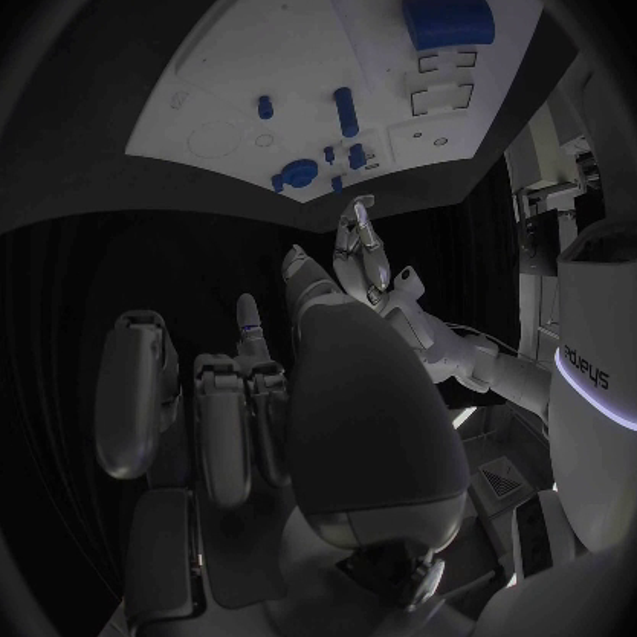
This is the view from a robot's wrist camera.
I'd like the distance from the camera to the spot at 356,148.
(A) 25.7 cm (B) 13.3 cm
A
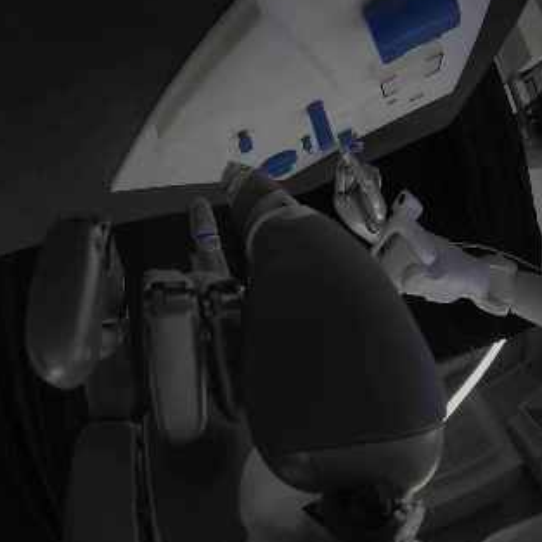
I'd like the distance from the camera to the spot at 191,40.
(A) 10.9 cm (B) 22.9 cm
A
